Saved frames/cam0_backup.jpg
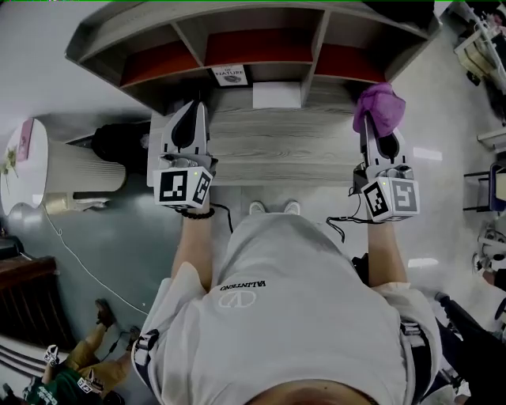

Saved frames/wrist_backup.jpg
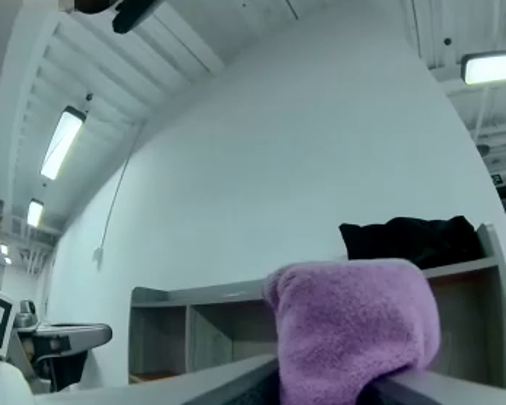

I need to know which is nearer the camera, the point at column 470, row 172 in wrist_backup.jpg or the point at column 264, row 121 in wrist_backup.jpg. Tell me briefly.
The point at column 470, row 172 in wrist_backup.jpg, it seems.
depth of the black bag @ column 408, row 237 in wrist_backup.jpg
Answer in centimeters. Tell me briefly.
Somewhere near 29.0 cm.
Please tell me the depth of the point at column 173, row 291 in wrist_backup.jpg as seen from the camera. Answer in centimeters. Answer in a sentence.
I'd estimate 72.7 cm.
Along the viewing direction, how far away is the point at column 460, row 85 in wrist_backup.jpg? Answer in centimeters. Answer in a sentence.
It's roughly 116.0 cm from the lens.
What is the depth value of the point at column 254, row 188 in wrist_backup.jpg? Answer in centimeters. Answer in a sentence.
It's 68.6 cm away.
